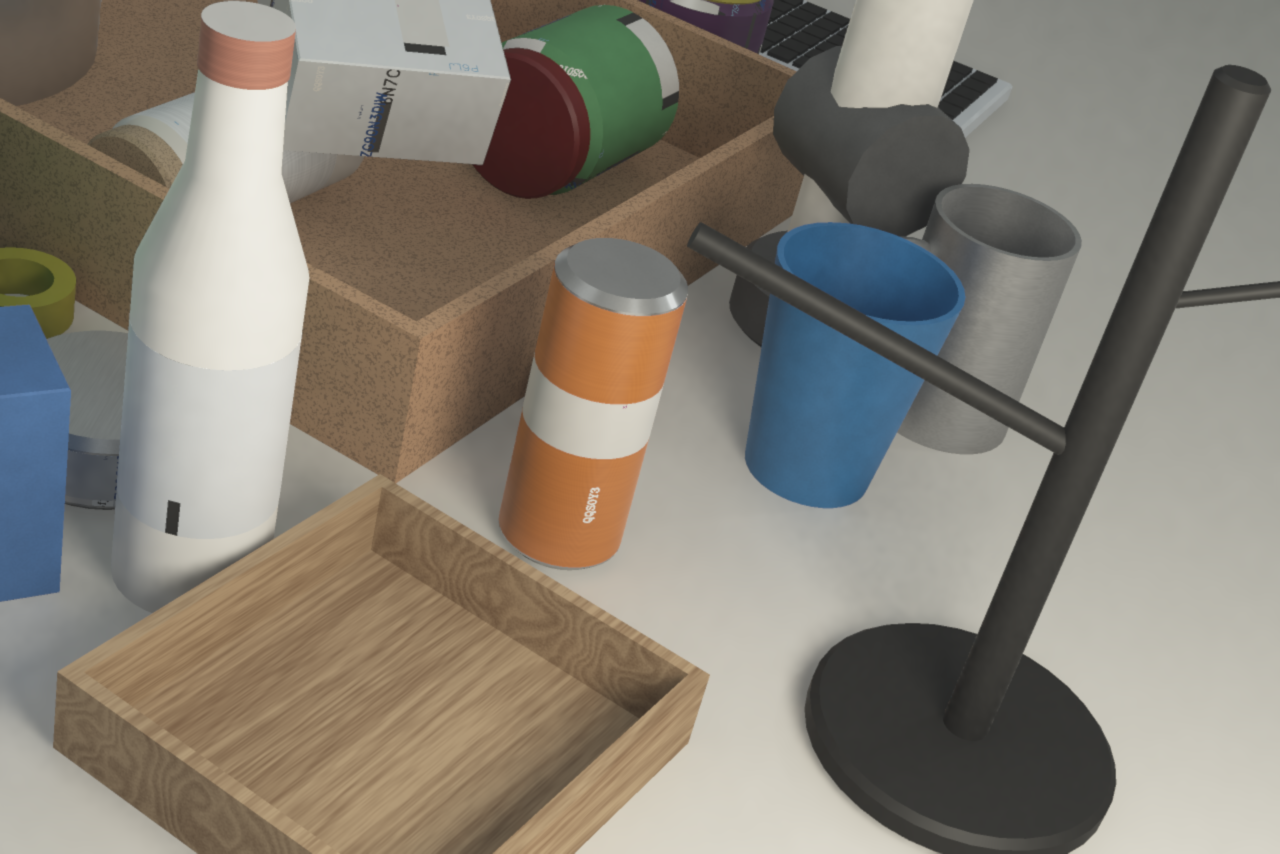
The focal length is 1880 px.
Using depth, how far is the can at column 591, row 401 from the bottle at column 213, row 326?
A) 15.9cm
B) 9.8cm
A

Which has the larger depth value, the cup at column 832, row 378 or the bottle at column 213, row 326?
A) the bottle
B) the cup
B

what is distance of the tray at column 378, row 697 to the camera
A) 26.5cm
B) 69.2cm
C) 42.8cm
B

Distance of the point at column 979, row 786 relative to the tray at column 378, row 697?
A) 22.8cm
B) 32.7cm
A

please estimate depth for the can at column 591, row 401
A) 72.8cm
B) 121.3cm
A

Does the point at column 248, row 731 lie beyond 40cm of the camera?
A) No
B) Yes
B

